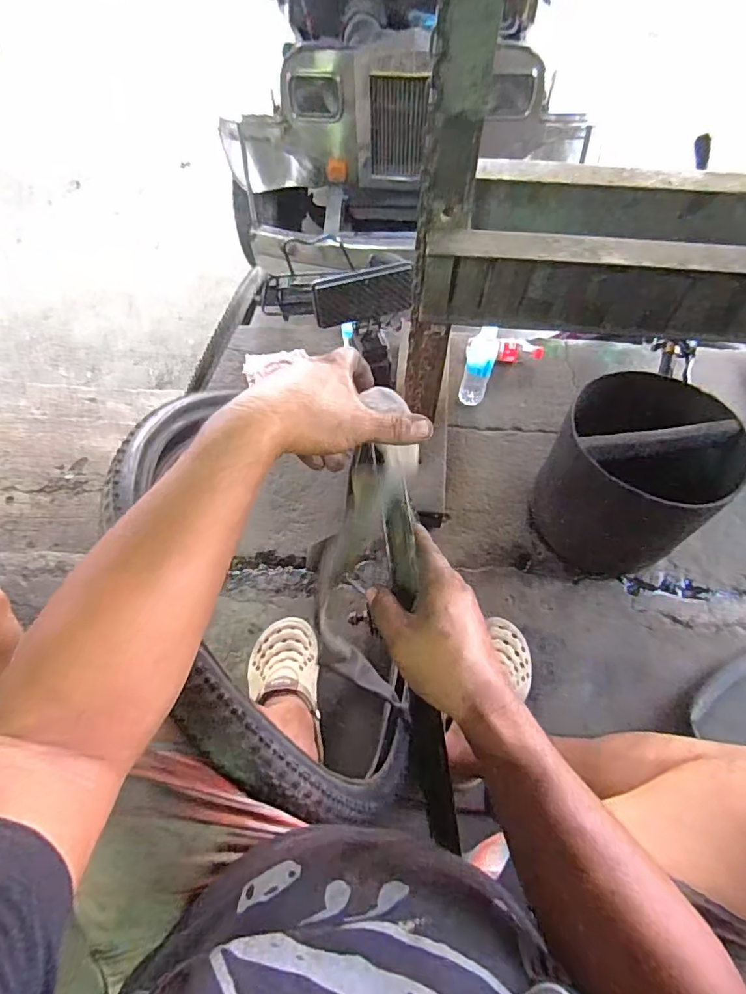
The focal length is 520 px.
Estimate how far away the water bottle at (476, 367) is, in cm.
122.0
